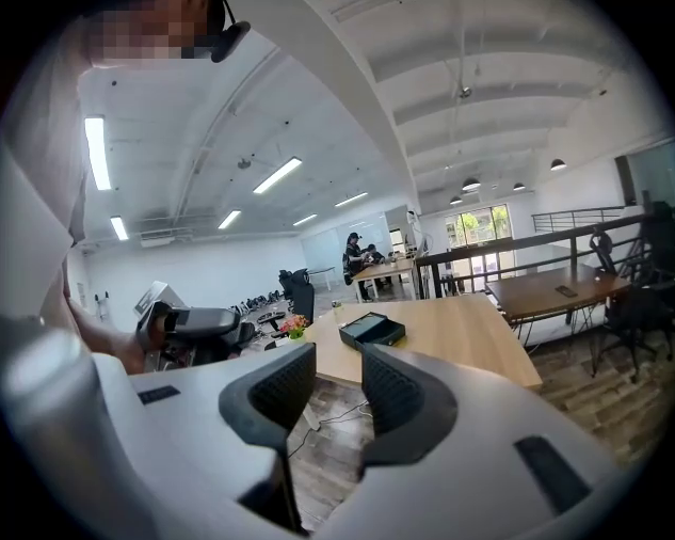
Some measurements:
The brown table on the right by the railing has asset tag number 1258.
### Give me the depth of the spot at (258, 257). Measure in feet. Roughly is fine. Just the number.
20

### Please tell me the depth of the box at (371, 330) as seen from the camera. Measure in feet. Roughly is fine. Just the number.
3

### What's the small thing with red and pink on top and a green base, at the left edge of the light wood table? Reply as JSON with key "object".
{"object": "small potted flowers"}

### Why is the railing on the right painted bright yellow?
It's not yellow, it's dark.

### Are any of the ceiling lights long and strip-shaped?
Yes, several of the ceiling lights are long bright strips.

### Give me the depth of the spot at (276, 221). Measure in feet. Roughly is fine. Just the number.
22

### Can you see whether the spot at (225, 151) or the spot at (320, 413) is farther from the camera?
spot at (225, 151)

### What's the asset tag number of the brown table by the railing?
The brown table's asset tag number is 1258.

